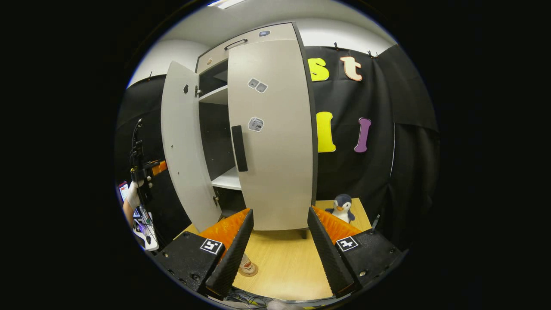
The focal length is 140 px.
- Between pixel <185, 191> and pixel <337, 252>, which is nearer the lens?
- pixel <337, 252>
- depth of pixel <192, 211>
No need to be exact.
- about 57cm
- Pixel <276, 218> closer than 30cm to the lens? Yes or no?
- no
